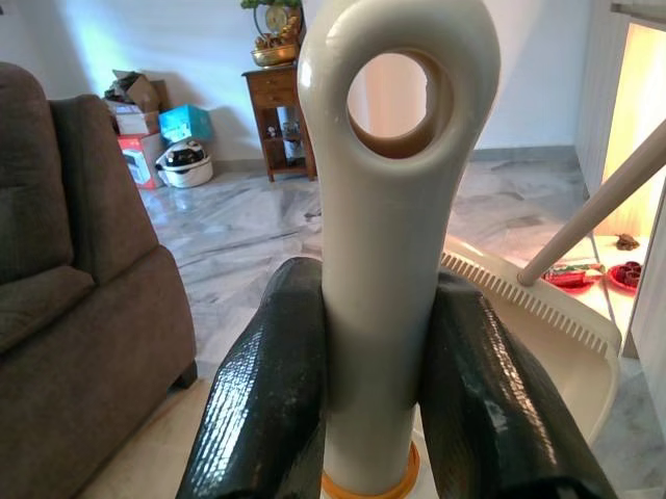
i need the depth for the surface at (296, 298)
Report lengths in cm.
Roughly 7.3 centimetres.
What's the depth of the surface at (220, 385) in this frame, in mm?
Estimated at 60 millimetres.
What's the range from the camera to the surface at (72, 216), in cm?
Roughly 85.2 centimetres from the viewpoint.
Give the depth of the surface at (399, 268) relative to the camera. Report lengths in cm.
Somewhere near 6.7 centimetres.
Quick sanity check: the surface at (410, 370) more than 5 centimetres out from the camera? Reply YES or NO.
YES
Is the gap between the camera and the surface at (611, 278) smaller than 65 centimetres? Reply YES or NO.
NO
